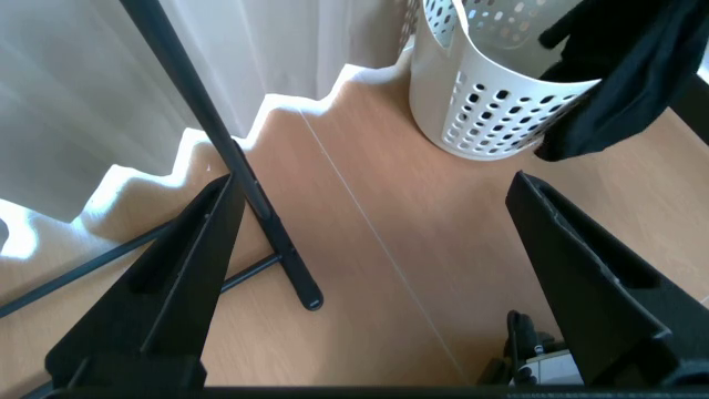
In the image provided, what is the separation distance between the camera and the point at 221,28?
56.7 centimetres

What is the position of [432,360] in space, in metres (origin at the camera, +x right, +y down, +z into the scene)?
(0.152, 0.303, 0.677)

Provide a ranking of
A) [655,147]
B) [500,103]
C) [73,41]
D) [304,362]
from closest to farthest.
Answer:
1. [73,41]
2. [500,103]
3. [304,362]
4. [655,147]

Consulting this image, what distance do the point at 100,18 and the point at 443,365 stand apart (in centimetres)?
77.4

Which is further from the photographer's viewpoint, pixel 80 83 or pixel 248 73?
pixel 248 73

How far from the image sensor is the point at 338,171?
0.803 m

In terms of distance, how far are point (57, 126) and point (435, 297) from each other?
72.0 centimetres

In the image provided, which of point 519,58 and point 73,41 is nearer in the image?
point 73,41

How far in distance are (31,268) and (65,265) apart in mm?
62

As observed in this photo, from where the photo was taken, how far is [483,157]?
0.790 meters

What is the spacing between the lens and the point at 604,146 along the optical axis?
0.599m

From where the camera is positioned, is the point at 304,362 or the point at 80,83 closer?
the point at 80,83

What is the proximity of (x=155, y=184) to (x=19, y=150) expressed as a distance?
24.5 centimetres

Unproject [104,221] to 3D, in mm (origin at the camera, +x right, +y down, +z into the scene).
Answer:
(-506, 47, 746)

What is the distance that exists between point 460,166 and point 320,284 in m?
0.402

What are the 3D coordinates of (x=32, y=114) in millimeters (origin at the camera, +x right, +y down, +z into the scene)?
(-472, -124, 539)

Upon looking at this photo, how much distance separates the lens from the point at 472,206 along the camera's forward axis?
0.789 metres

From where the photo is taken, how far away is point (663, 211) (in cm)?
80.3

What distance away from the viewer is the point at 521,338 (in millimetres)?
478

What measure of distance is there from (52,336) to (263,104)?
0.608 meters

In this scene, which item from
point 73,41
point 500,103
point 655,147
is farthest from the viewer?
point 655,147

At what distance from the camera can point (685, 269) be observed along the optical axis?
2.477ft

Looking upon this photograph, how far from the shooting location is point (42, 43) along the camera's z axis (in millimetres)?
432
